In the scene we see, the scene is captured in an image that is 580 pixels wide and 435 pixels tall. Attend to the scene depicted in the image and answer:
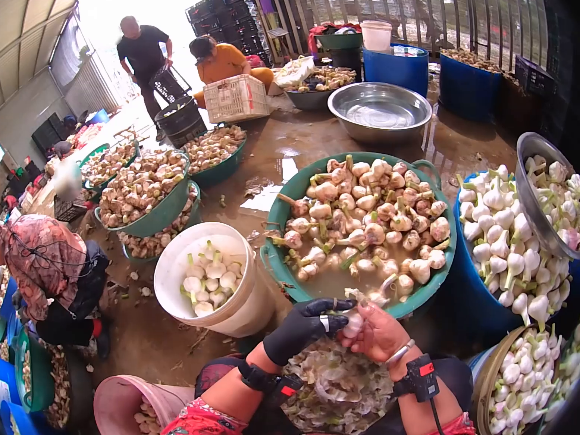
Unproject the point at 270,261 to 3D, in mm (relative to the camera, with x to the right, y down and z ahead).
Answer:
(-48, 110, 562)

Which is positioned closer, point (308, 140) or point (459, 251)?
point (459, 251)

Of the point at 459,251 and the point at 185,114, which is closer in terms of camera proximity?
the point at 459,251

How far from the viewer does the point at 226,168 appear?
1347 mm

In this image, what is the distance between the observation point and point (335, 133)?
58.15 inches

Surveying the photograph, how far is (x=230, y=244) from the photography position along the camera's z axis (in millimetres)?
791

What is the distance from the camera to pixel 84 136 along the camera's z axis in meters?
4.43

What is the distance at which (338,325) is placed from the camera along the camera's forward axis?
0.32 metres

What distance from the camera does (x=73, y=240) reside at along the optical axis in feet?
2.40

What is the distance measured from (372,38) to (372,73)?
304mm

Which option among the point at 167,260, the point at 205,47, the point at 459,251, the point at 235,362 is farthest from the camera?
the point at 205,47

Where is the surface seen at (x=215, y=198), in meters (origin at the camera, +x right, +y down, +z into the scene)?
(-0.413, -0.107, 1.229)

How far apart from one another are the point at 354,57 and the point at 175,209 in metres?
2.14

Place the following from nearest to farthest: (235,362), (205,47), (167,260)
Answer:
(235,362) → (167,260) → (205,47)

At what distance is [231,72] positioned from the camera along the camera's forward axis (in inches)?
61.68

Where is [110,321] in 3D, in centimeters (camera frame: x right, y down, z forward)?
(-95.3, 58.1, 85.7)

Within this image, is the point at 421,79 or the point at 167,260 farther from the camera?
the point at 421,79

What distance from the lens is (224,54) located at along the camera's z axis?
1.44m

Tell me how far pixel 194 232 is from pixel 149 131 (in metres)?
2.39

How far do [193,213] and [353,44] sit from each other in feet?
6.64

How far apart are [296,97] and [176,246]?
1.56 metres

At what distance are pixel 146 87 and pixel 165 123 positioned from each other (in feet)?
2.98

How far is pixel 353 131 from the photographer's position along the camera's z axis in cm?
127.9
